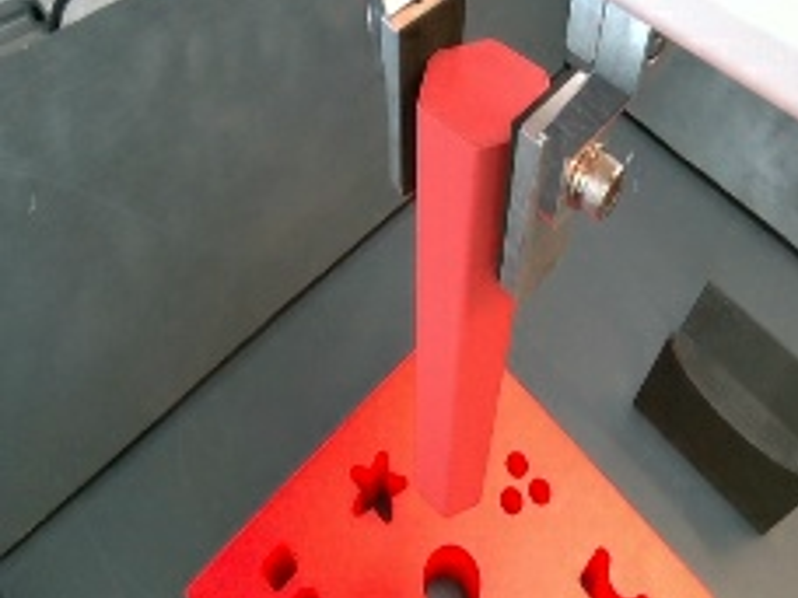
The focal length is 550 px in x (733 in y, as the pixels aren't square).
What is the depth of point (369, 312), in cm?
47.5
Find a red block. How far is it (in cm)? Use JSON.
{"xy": [470, 99], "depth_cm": 13.1}
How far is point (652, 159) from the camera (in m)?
0.588
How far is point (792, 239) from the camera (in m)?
0.537
